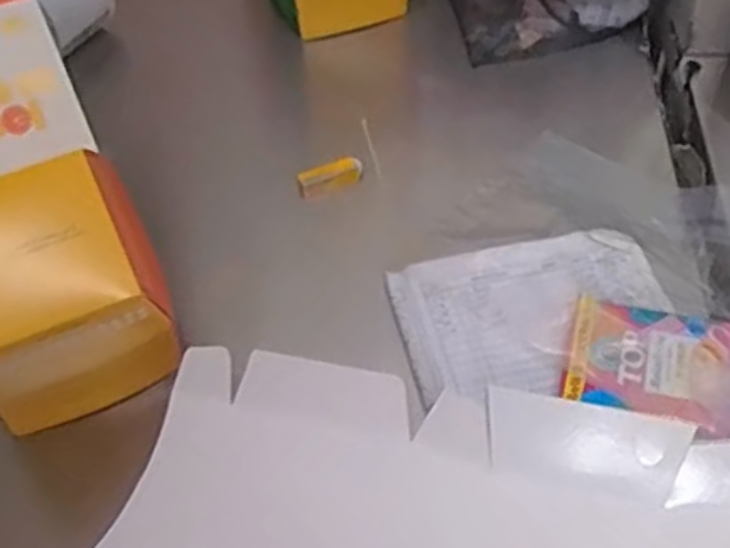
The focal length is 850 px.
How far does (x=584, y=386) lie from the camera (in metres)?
0.50

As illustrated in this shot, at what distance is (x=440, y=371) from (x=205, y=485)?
15.2 centimetres

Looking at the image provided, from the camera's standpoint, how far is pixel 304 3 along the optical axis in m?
0.75

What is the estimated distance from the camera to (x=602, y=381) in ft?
1.64

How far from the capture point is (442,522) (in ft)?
1.48

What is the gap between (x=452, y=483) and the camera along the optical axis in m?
0.46

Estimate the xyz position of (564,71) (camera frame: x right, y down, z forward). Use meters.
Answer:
(0.193, -0.195, 0.821)

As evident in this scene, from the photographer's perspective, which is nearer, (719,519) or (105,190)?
(719,519)

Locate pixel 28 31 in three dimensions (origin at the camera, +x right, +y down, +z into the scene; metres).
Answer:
(-0.200, -0.144, 0.504)

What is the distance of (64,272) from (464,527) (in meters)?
0.25

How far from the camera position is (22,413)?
0.48 metres

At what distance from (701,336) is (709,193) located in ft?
0.45

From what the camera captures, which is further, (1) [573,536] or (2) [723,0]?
(2) [723,0]

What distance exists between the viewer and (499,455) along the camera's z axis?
1.501 ft

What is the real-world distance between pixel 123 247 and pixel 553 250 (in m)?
0.29

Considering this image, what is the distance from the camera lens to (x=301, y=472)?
0.47 meters

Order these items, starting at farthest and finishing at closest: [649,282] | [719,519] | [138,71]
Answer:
[138,71], [649,282], [719,519]

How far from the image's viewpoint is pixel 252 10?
0.94 meters

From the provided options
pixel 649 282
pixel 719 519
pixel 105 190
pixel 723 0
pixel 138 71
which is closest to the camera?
pixel 719 519

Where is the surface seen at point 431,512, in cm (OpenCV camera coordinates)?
(3.5, 12.7, 45.4)

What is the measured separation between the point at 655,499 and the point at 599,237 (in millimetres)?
210

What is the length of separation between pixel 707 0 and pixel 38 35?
0.50 metres

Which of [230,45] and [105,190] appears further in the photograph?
[230,45]
